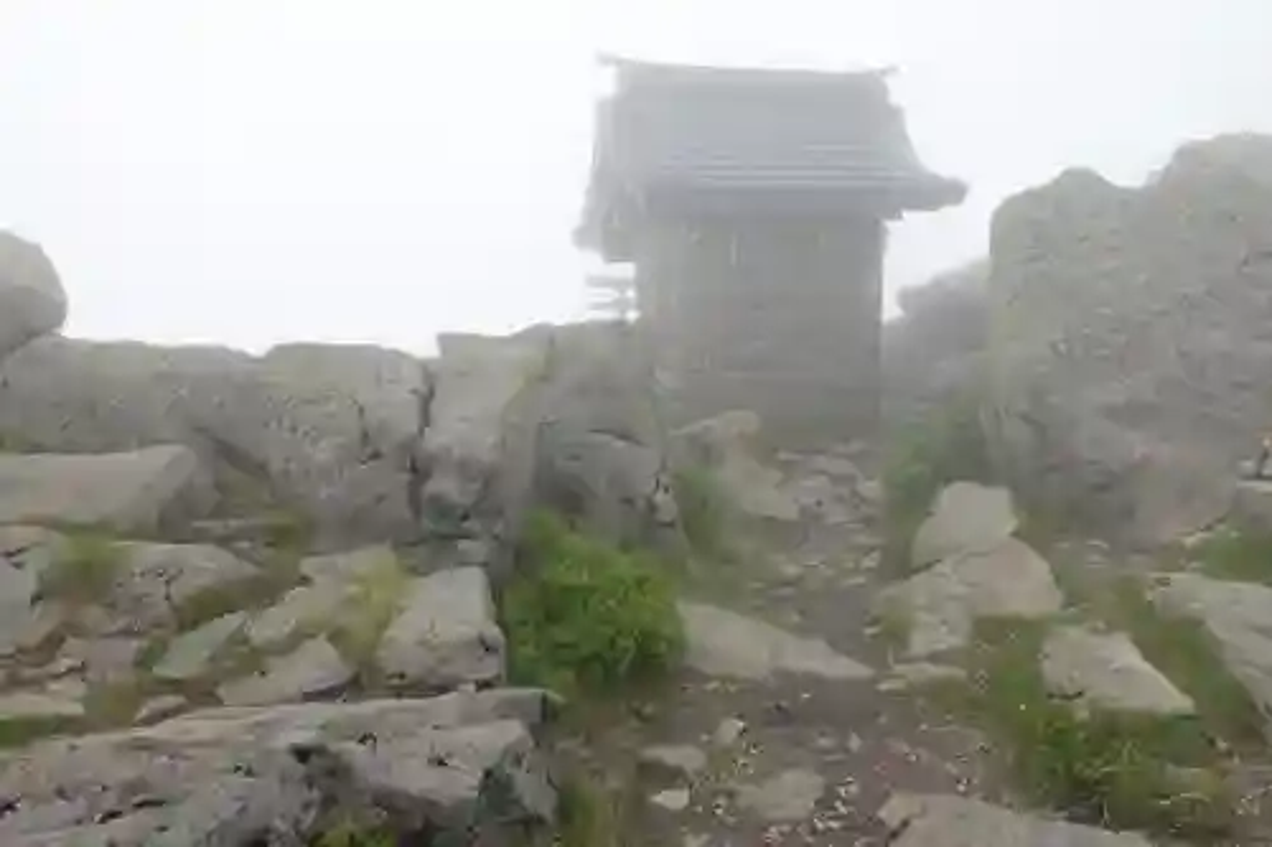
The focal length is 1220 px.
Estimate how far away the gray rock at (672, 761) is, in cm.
584.0
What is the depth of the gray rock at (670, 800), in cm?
545.7
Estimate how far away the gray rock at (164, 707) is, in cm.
525.8
